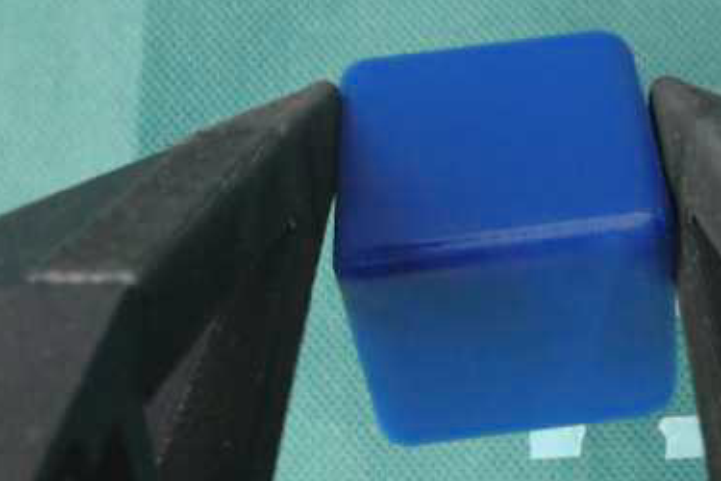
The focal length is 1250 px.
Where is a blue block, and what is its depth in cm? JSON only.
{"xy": [504, 256], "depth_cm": 13.6}
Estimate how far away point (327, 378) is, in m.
0.216
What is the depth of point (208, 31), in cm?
23.2
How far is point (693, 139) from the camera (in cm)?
13.3
